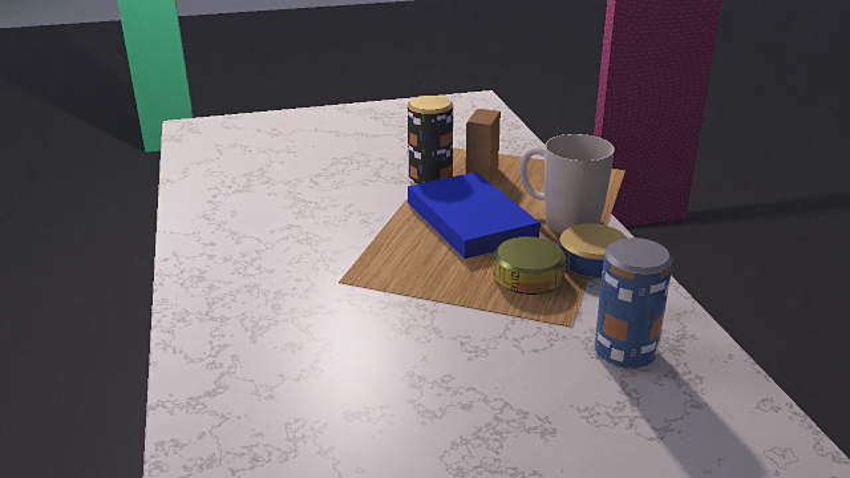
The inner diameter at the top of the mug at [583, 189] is 8.6 cm.
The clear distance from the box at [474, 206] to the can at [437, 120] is 2.4 cm.
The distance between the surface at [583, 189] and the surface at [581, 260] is 11.0 cm.
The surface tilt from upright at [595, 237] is 90°.
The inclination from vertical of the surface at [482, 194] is 90°.
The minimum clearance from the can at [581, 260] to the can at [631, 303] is 10.5 cm.
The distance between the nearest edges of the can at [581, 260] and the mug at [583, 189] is 2.3 cm.
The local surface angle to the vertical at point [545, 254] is 90°.
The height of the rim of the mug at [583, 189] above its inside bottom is 10.4 cm.
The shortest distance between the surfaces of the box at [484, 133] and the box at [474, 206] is 2.1 cm.
